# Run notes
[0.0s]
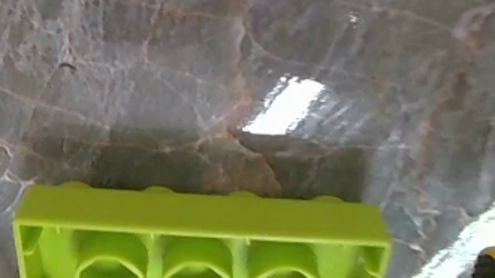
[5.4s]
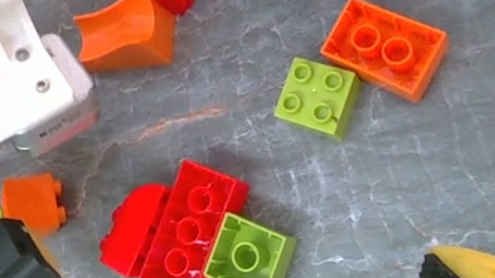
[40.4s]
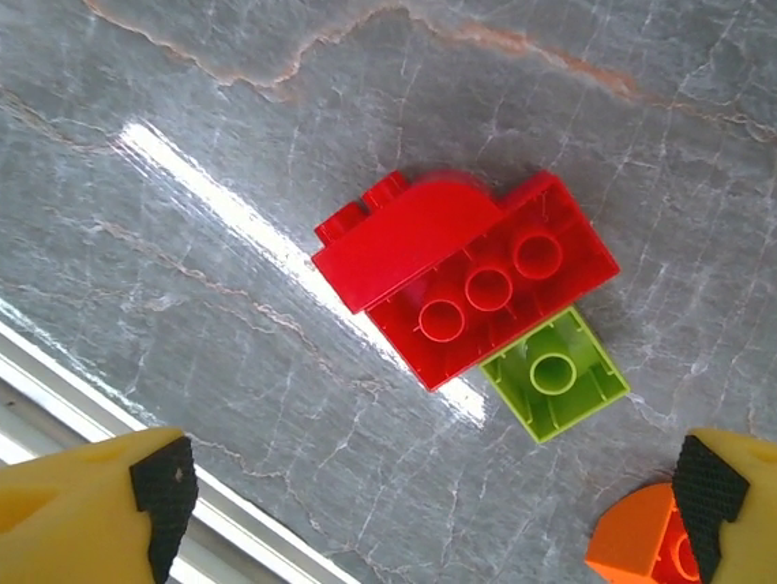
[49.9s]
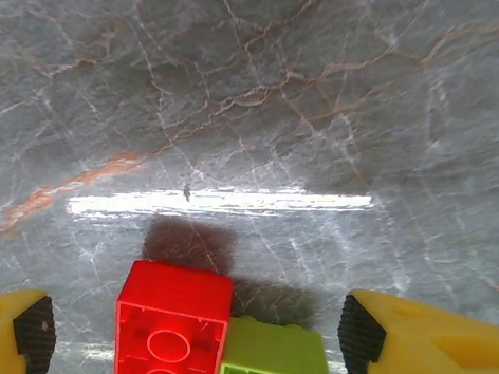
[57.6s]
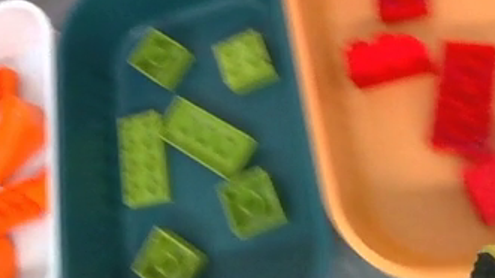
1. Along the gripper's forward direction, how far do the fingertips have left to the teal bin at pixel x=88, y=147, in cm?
Depth-wise, along the approach, the teal bin at pixel x=88, y=147 lies in front of the fingers by 27.1 cm.
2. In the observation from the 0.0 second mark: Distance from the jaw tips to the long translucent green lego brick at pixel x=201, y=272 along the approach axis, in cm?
Along the tool axis, the long translucent green lego brick at pixel x=201, y=272 sits beyond the tool tip by 1.3 cm.
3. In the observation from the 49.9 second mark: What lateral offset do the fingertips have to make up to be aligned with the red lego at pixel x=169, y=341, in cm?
The off-center distance of the red lego at pixel x=169, y=341 from the gripper centerline is 0.8 cm to the left.
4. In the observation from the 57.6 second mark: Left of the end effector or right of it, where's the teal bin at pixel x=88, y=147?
Horizontally, the teal bin at pixel x=88, y=147 is offset from the gripper to the left.
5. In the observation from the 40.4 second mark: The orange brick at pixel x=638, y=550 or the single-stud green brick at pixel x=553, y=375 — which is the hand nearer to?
Comparing distances from the fingertips to the orange brick at pixel x=638, y=550 and to the single-stud green brick at pixel x=553, y=375, the shorter one belongs to the single-stud green brick.
